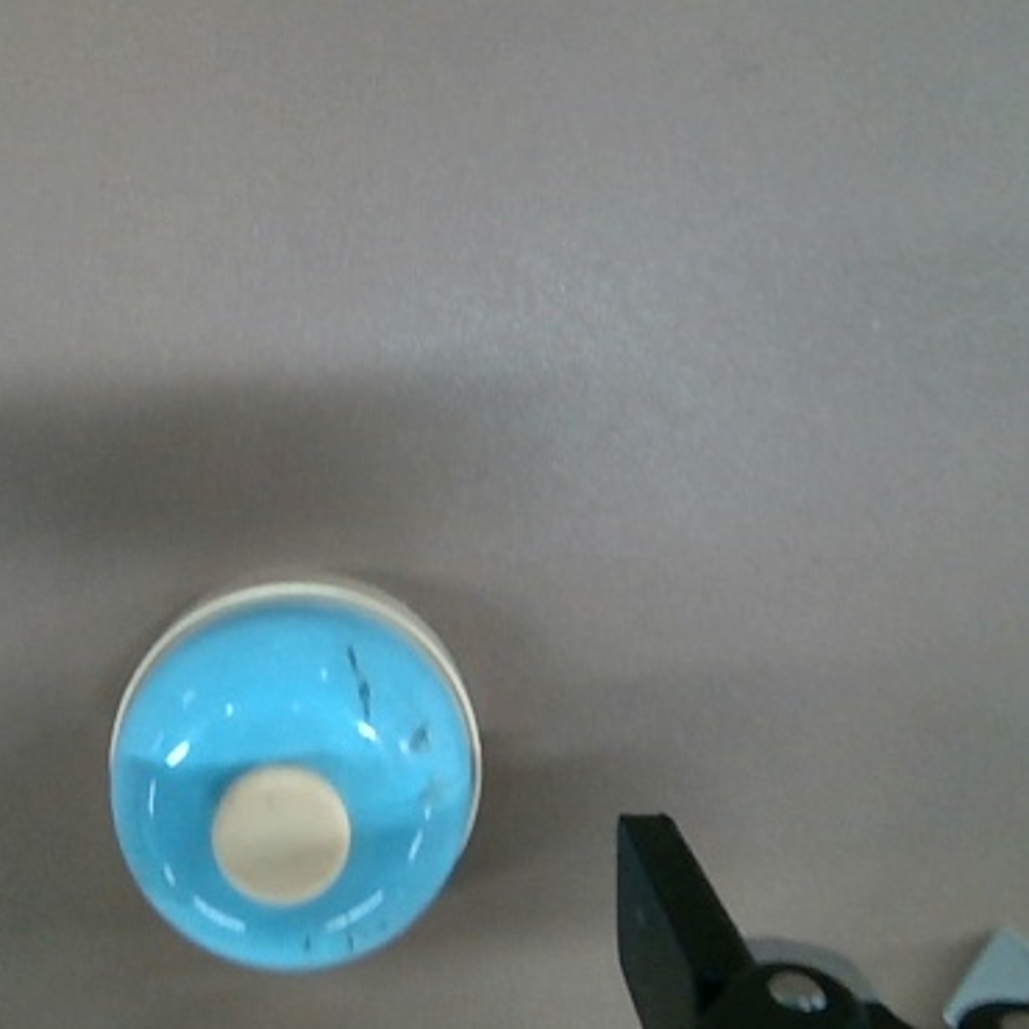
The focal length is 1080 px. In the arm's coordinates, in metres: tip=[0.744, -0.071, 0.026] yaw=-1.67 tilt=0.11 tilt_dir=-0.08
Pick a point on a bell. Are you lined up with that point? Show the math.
Bell: pixel (298, 774)
Going straight down, the gripper lands at: (299, 838)
Gap right in the picture ≈ 0.000 m
Gap up in the picture ≈ 0.012 m
Picture right, in the arm's axes = (cos(yaw), sin(yaw)) = (cos(-1.67), sin(-1.67)) = (-0.099, -0.995)
Picture up, in the arm's axes = (-sin(yaw), cos(yaw)) = (0.995, -0.099)
Move = gap right * picture right + gap up * picture up = 0.000 * (-0.099, -0.995) + 0.012 * (0.995, -0.099) = (0.012, -0.001) m
Target = tip + move = (0.744, -0.071) + (0.012, -0.001) = (0.756, -0.072) m
Distance to move = sqrt(0.012^2 + (-0.001)^2) = 0.012 m
Lined up (within 0.02 m)? 0.012 < 0.02, so yes
